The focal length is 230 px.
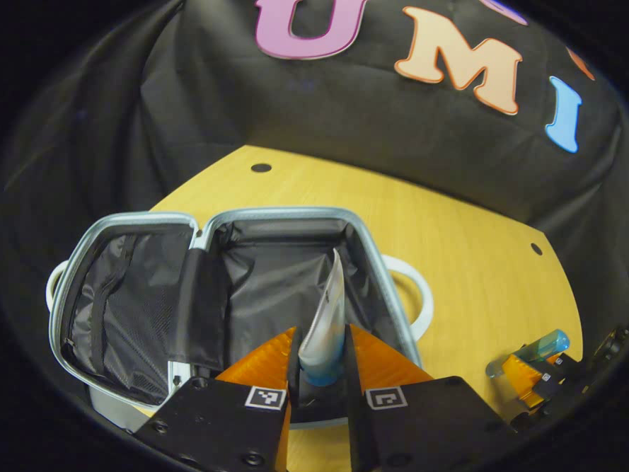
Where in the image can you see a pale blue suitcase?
[85, 250]

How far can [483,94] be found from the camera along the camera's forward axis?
315mm

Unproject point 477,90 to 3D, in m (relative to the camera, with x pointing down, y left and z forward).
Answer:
(-0.391, -0.377, 0.315)

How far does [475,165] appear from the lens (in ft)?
1.530

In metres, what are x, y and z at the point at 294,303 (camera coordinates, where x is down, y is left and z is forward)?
(0.099, 0.026, 0.281)

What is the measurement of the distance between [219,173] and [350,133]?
36.3 cm

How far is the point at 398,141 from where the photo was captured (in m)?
0.506

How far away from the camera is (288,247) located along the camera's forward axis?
1.132ft

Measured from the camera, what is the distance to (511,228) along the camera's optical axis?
1.620 ft

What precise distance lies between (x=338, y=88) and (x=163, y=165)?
2.375 feet

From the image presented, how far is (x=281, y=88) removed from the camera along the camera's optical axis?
1.556ft

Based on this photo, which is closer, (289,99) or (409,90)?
(409,90)

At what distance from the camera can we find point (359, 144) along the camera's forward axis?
21.68 inches

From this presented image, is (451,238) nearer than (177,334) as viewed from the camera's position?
No

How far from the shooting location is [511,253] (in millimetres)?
407

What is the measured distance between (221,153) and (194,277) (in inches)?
25.22

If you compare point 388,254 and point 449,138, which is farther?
point 449,138

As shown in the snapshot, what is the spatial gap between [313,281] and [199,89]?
733 mm

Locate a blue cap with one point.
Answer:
(322, 373)
